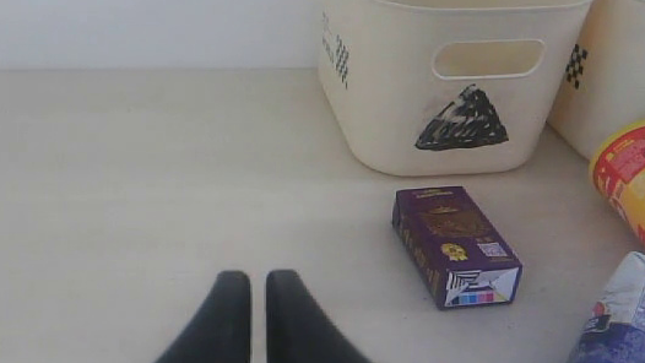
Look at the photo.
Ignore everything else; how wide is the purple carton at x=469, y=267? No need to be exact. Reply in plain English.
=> I'd estimate 5 cm.
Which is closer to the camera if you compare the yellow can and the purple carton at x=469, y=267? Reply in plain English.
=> The purple carton is closer.
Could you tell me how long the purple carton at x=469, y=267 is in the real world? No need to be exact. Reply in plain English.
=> Probably 9 cm.
